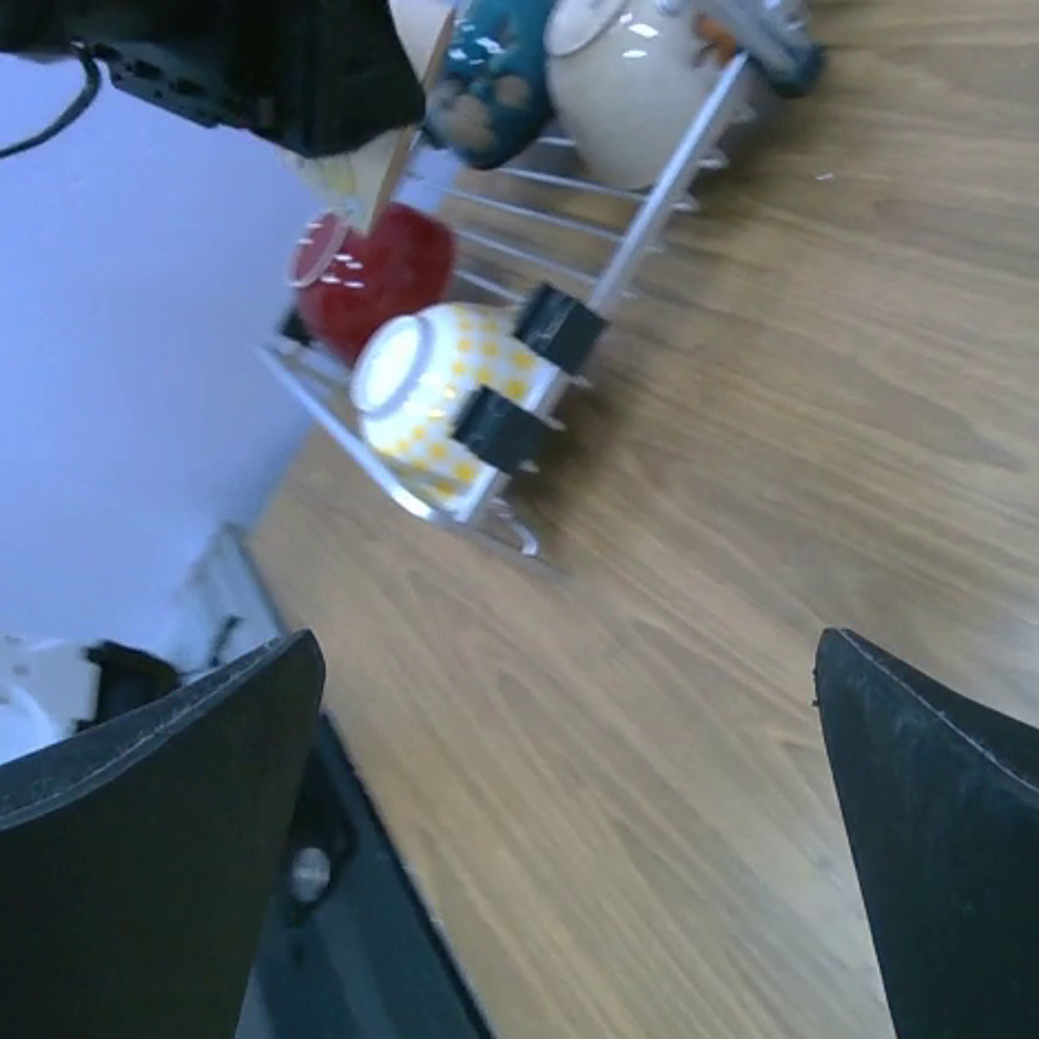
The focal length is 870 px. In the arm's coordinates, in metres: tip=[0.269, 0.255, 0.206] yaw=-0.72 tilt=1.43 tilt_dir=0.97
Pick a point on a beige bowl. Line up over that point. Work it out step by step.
Beige bowl: pixel (634, 71)
Going straight down, the gripper lands at: (980, 815)
Gap right in the picture ≈ -0.044 m
Gap up in the picture ≈ 0.313 m
Picture right, in the arm's axes = (cos(yaw), sin(yaw)) = (cos(-0.72), sin(-0.72)) = (0.752, -0.659)
Picture up, in the arm's axes = (-sin(yaw), cos(yaw)) = (0.659, 0.752)
Move = gap right × picture right + gap up × picture up = -0.044 × (0.752, -0.659) + 0.313 × (0.659, 0.752) = (0.173, 0.264) m
Goal = tip + move = (0.269, 0.255) + (0.173, 0.264) = (0.442, 0.519) m
Length of the move = √(0.173² + 0.264²) = 0.316 m
Lined up before moving (within 0.02 m)? 0.316 ≥ 0.02, so no
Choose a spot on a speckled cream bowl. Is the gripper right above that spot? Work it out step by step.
Speckled cream bowl: pixel (424, 364)
Going straight down, the gripper lands at: (980, 815)
Gap right in the picture ≈ -0.180 m
Gap up in the picture ≈ 0.223 m
Picture right, in the arm's axes = (cos(yaw), sin(yaw)) = (cos(-0.72), sin(-0.72)) = (0.752, -0.659)
Picture up, in the arm's axes = (-sin(yaw), cos(yaw)) = (0.659, 0.752)
Move = gap right × picture right + gap up × picture up = -0.180 × (0.752, -0.659) + 0.223 × (0.659, 0.752) = (0.012, 0.286) m
Goal = tip + move = (0.269, 0.255) + (0.012, 0.286) = (0.281, 0.541) m
Length of the move = √(0.012² + 0.286²) = 0.286 m
Lined up (within 0.02 m)? 0.286 ≥ 0.02, so no
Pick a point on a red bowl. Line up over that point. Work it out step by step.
Red bowl: pixel (355, 278)
Going straight down, the gripper lands at: (980, 815)
Gap right in the picture ≈ -0.261 m
Gap up in the picture ≈ 0.337 m
Picture right, in the arm's axes = (cos(yaw), sin(yaw)) = (cos(-0.72), sin(-0.72)) = (0.752, -0.659)
Picture up, in the arm's axes = (-sin(yaw), cos(yaw)) = (0.659, 0.752)
Move = gap right × picture right + gap up × picture up = -0.261 × (0.752, -0.659) + 0.337 × (0.659, 0.752) = (0.026, 0.425) m
Goal = tip + move = (0.269, 0.255) + (0.026, 0.425) = (0.295, 0.680) m
Length of the move = √(0.026² + 0.425²) = 0.426 m
Lined up before moving (within 0.02 m)? 0.426 ≥ 0.02, so no
